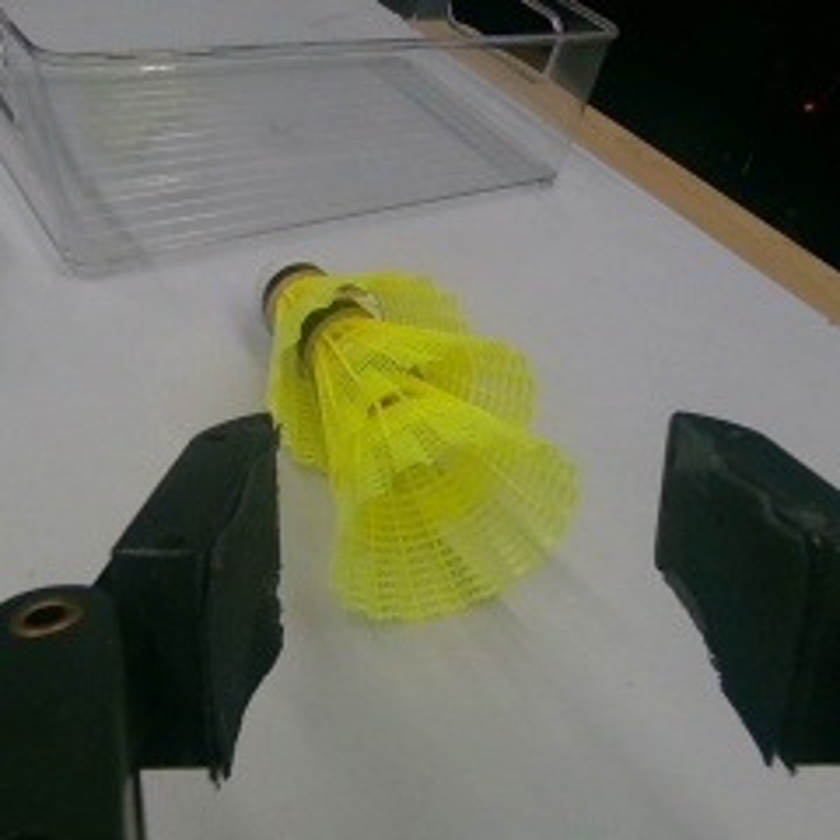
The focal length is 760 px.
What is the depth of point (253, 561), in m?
0.080
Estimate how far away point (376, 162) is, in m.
0.317
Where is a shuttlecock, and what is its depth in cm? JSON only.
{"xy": [397, 393], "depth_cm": 19.6}
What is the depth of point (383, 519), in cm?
21.3
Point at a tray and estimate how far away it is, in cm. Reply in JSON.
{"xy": [197, 120], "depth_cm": 25.5}
